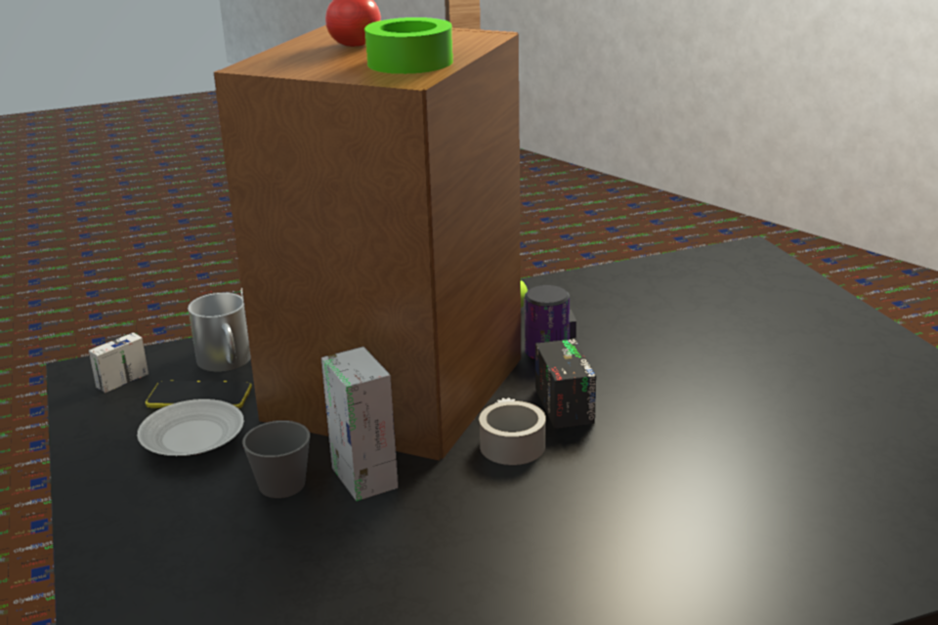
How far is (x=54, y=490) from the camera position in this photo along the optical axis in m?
1.566

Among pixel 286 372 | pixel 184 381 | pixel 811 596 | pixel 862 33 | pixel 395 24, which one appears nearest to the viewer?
pixel 811 596

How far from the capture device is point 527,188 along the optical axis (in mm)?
4590

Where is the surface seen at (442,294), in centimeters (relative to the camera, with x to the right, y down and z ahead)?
(-3.6, -2.4, 151.2)

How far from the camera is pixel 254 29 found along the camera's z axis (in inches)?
249.95

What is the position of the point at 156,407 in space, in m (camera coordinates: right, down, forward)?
(-0.490, 0.149, 1.757)

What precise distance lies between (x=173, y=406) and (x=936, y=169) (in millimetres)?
2836

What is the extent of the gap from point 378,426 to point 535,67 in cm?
357.5

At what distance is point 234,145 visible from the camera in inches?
59.52

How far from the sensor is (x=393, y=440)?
1.512m

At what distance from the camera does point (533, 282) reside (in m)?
2.136

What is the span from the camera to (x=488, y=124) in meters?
1.572

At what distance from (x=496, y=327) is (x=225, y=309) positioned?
490 mm

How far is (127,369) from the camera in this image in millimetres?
1824

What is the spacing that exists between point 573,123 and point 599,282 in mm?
2761

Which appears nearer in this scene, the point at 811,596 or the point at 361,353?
the point at 811,596

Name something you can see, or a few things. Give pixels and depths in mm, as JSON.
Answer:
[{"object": "box", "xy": [361, 422], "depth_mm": 1475}, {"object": "cup", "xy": [278, 469], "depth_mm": 1503}]

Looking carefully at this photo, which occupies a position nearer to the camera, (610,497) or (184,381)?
(610,497)
